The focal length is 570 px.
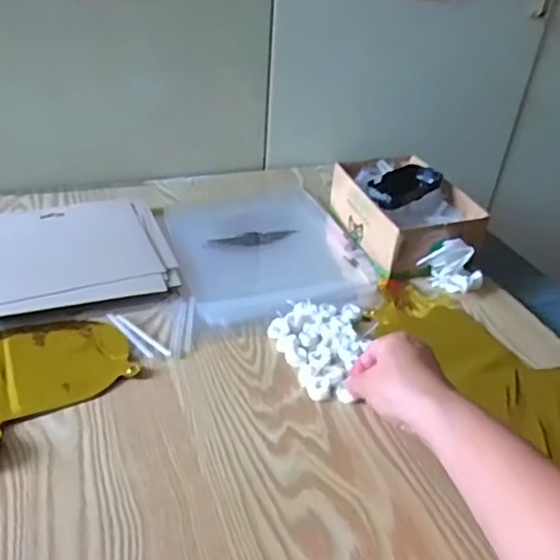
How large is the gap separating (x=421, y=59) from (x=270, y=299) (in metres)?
0.629

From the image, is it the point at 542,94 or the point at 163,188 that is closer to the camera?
the point at 163,188

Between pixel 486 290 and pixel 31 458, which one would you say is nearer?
pixel 31 458

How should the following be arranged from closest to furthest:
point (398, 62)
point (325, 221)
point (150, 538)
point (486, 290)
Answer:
point (150, 538)
point (486, 290)
point (325, 221)
point (398, 62)

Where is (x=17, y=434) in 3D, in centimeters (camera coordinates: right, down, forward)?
(-21.2, 12.5, 46.3)

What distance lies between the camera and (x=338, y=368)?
53.9 cm

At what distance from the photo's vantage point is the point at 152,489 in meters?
0.431

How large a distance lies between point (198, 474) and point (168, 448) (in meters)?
0.035

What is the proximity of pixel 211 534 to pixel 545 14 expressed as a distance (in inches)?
36.30

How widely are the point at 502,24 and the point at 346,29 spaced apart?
0.259 meters

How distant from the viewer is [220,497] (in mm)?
430

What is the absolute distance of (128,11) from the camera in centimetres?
83.3

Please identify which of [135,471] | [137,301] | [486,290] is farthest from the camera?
[486,290]

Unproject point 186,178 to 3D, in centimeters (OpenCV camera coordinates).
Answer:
(-14.0, -15.1, 85.8)

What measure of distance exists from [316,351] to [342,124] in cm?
68.5

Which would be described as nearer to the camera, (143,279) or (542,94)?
(143,279)

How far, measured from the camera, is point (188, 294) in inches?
24.65

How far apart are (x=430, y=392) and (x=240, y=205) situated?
1.563ft

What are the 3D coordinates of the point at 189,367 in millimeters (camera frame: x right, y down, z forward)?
(-85, 82, 539)

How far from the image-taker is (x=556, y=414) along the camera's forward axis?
518mm

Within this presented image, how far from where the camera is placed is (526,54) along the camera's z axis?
3.174 ft

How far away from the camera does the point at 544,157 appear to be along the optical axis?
2268 mm

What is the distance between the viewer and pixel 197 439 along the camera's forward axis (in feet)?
1.549
